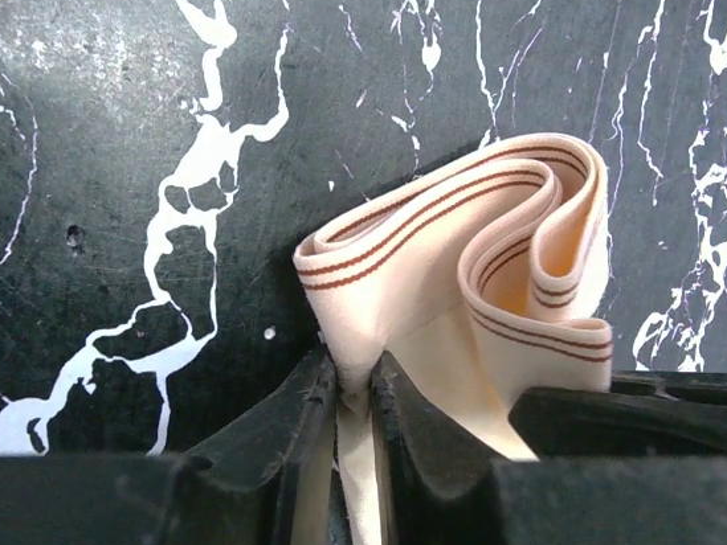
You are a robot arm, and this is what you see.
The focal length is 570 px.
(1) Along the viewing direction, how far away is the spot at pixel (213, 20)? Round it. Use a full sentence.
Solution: The camera is separated from the spot at pixel (213, 20) by 12 cm.
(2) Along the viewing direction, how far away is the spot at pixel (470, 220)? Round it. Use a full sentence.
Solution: The camera is separated from the spot at pixel (470, 220) by 15 cm.
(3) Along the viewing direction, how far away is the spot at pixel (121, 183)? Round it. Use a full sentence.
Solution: The camera is separated from the spot at pixel (121, 183) by 12 cm.
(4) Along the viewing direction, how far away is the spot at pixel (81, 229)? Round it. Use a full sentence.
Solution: The camera is separated from the spot at pixel (81, 229) by 11 cm.
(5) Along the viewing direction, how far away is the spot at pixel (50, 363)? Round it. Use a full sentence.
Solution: The camera is separated from the spot at pixel (50, 363) by 12 cm.
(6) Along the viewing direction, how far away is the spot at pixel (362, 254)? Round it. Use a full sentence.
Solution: The camera is separated from the spot at pixel (362, 254) by 13 cm.
